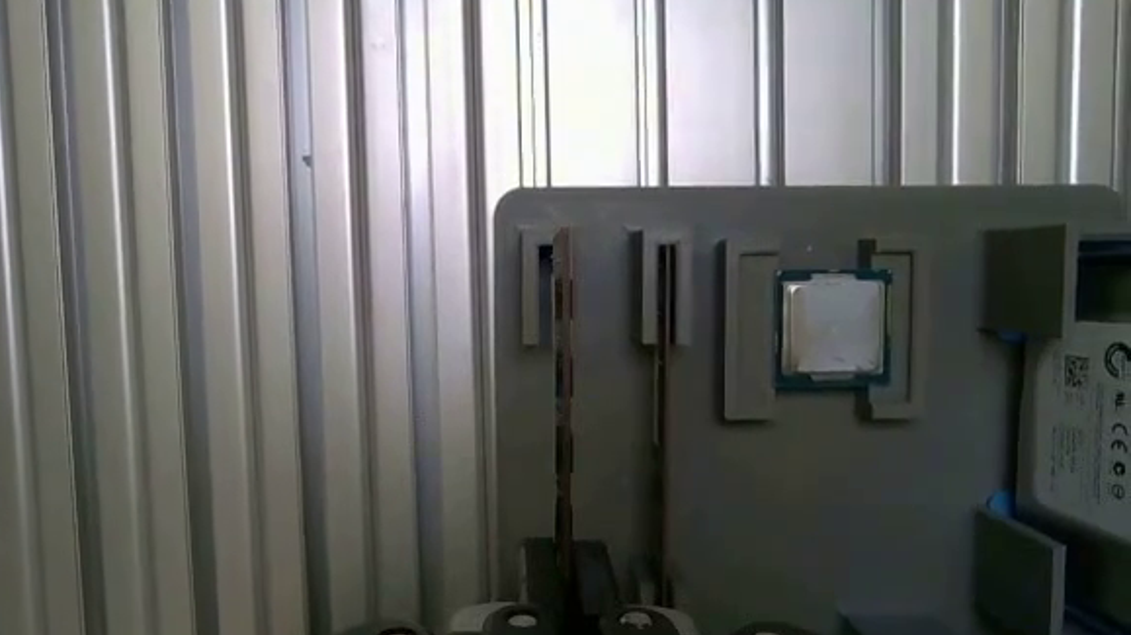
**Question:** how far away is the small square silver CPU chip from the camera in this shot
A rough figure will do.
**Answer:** 24 centimeters

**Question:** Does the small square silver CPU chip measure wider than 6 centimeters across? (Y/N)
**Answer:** N

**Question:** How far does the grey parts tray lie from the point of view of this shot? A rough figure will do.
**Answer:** 26 centimeters

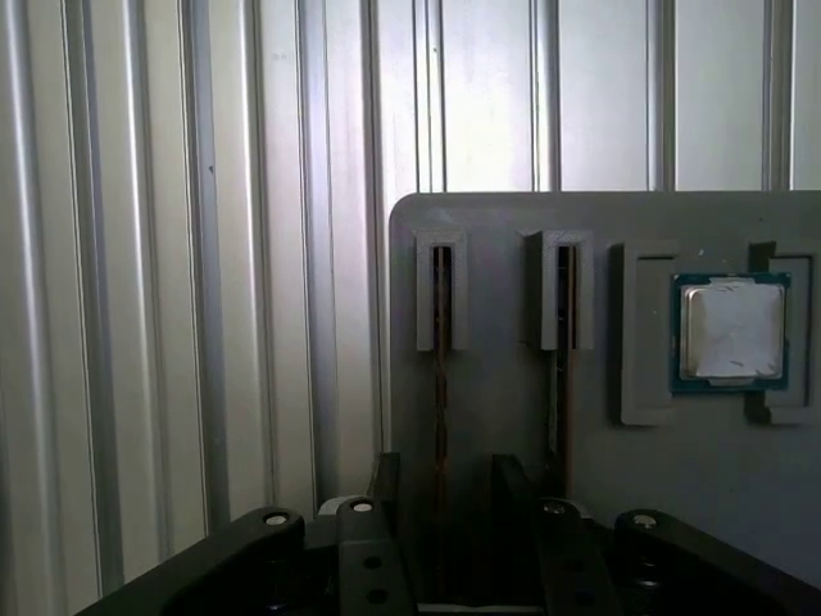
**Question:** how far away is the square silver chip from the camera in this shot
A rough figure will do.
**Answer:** 15 centimeters

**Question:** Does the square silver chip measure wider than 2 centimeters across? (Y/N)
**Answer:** Y

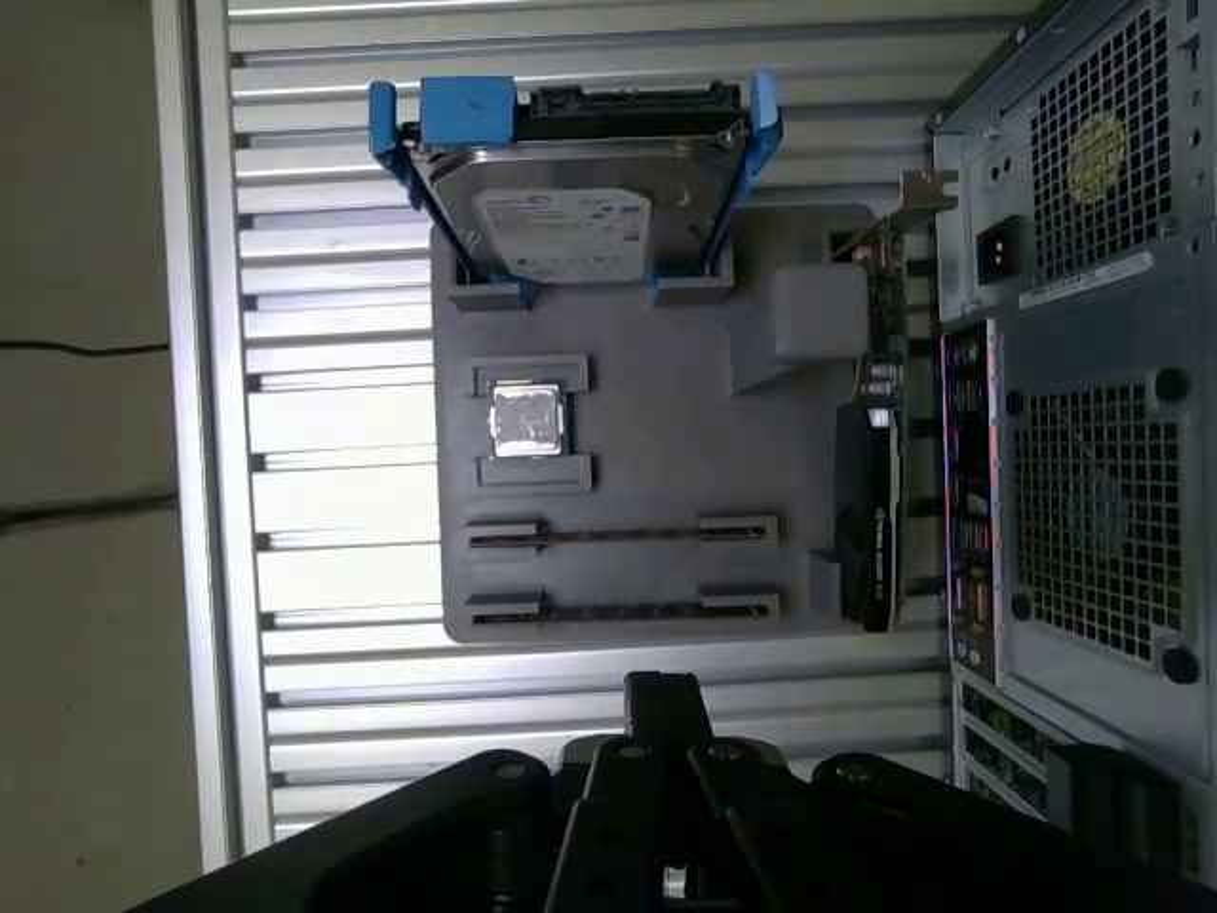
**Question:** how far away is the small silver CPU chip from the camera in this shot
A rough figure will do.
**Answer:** 35 centimeters

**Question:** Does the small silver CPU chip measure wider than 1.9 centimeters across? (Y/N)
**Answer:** Y

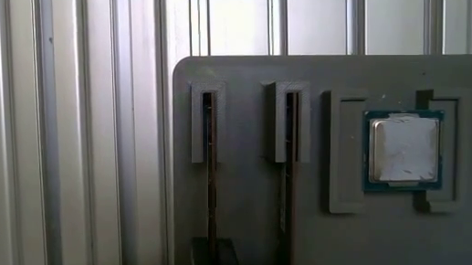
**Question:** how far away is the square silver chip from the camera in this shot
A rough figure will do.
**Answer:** 16 centimeters

